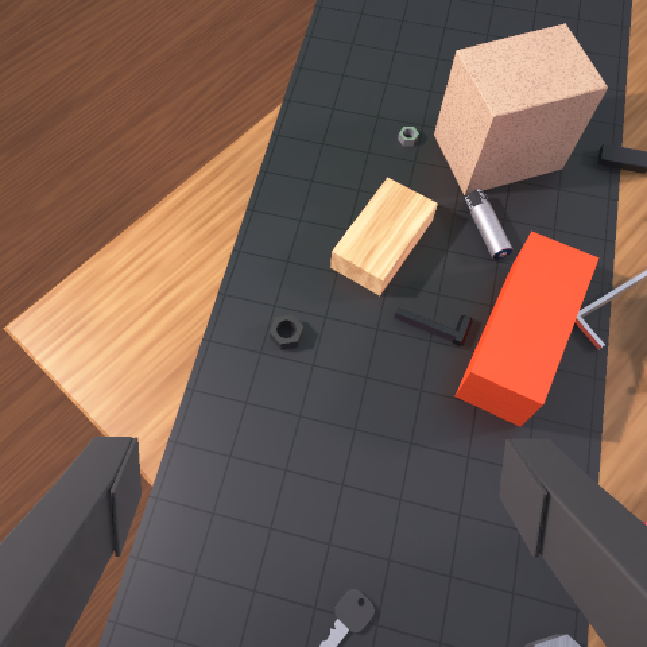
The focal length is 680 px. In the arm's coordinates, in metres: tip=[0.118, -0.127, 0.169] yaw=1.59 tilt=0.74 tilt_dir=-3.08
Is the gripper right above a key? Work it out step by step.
Key: at (349, 616)
Spot straight below the gripper: (309, 569)
Gap right in the picture: about 0.022 m
Gap up in the picture: about -0.024 m
Picture right, in the arm's axes = (cos(yaw), sin(yaw)) = (cos(1.59), sin(1.59)) = (-0.019, 1.000)
Picture up, in the arm's axes = (-sin(yaw), cos(yaw)) = (-1.000, -0.019)
Move = gap right * picture right + gap up * picture up = 0.022 * (-0.019, 1.000) + (-0.024) * (-1.000, -0.019) = (0.024, 0.022) m
New position = tip + move = (0.118, -0.127) + (0.024, 0.022) = (0.142, -0.105) m
Length of the move = sqrt(0.024^2 + 0.022^2) = 0.033 m
Lined up (within 0.02 m)? 0.033 >= 0.02, so no
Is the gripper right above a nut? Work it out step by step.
Nut: at (286, 322)
Spot straight below the gripper: (309, 569)
Gap right in the picture: about -0.013 m
Gap up in the picture: about 0.151 m
Picture right, in the arm's axes = (cos(yaw), sin(yaw)) = (cos(1.59), sin(1.59)) = (-0.019, 1.000)
Picture up, in the arm's axes = (-sin(yaw), cos(yaw)) = (-1.000, -0.019)
Move = gap right * picture right + gap up * picture up = -0.013 * (-0.019, 1.000) + 0.151 * (-1.000, -0.019) = (-0.151, -0.016) m
New position = tip + move = (0.118, -0.127) + (-0.151, -0.016) = (-0.033, -0.143) m
Length of the move = sqrt((-0.151)^2 + (-0.016)^2) = 0.152 m
Lined up (within 0.02 m)? 0.152 >= 0.02, so no
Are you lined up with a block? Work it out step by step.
Block: at (527, 329)
Spot straight below the gripper: (309, 569)
Gap right in the picture: about 0.127 m
Gap up in the picture: about 0.129 m
Picture right, in the arm's axes = (cos(yaw), sin(yaw)) = (cos(1.59), sin(1.59)) = (-0.019, 1.000)
Picture up, in the arm's axes = (-sin(yaw), cos(yaw)) = (-1.000, -0.019)
Move = gap right * picture right + gap up * picture up = 0.127 * (-0.019, 1.000) + 0.129 * (-1.000, -0.019) = (-0.131, 0.125) m
New position = tip + move = (0.118, -0.127) + (-0.131, 0.125) = (-0.013, -0.002) m
Length of the move = sqrt((-0.131)^2 + 0.125^2) = 0.181 m
Lined up (within 0.02 m)? 0.181 >= 0.02, so no
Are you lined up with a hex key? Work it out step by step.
Hex key: at (438, 328)
Spot straight below the gripper: (309, 569)
Gap right in the picture: about 0.085 m
Gap up in the picture: about 0.146 m
Picture right, in the arm's axes = (cos(yaw), sin(yaw)) = (cos(1.59), sin(1.59)) = (-0.019, 1.000)
Picture up, in the arm's axes = (-sin(yaw), cos(yaw)) = (-1.000, -0.019)
Move = gap right * picture right + gap up * picture up = 0.085 * (-0.019, 1.000) + 0.146 * (-1.000, -0.019) = (-0.148, 0.082) m
New position = tip + move = (0.118, -0.127) + (-0.148, 0.082) = (-0.030, -0.045) m
Length of the move = sqrt((-0.148)^2 + 0.082^2) = 0.169 m
Lined up (within 0.02 m)? 0.169 >= 0.02, so no
